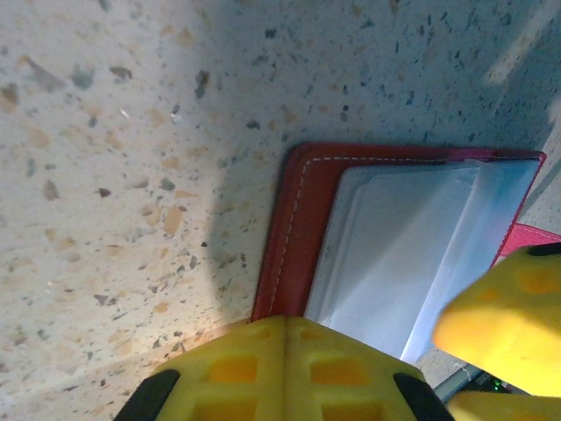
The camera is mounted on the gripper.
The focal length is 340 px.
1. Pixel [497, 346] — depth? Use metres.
0.098
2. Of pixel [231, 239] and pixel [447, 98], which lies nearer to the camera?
pixel [231, 239]
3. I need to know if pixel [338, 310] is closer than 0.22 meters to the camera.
yep
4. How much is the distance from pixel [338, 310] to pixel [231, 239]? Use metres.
0.048
